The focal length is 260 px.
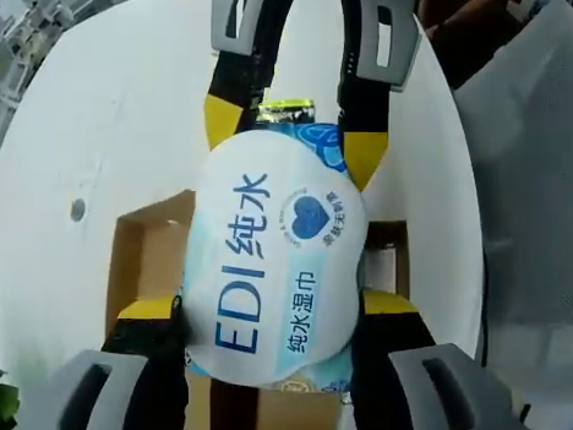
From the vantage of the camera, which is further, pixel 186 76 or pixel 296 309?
pixel 186 76

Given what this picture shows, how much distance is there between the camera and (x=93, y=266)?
0.989ft

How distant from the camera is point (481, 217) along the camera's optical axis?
0.948ft

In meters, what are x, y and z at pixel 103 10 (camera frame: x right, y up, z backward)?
(-1.963, 2.172, -1.604)

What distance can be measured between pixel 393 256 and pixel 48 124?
72.3 centimetres

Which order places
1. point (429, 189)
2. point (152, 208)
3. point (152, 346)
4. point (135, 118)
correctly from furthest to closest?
point (135, 118)
point (429, 189)
point (152, 208)
point (152, 346)

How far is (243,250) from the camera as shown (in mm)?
100

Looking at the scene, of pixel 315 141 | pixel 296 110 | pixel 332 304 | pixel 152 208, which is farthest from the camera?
pixel 296 110

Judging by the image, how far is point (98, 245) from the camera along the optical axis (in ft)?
1.013

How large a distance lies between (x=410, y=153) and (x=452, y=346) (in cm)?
28.9

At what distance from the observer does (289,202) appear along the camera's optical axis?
0.102 m

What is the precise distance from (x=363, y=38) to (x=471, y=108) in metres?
0.332

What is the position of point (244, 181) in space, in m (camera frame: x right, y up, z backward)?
(-0.017, 0.014, -0.105)

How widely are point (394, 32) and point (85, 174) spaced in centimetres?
46.8

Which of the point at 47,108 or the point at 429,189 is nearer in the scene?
the point at 429,189

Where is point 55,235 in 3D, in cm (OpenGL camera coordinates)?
(-39.8, -5.3, -32.0)

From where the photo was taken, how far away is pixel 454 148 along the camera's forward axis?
296 mm

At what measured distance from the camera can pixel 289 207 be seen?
101 mm

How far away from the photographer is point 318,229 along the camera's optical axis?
9.9cm

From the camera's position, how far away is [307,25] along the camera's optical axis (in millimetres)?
370

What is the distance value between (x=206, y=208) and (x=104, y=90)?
50.1 cm

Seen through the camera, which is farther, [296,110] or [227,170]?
[296,110]

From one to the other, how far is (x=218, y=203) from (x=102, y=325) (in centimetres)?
33.7
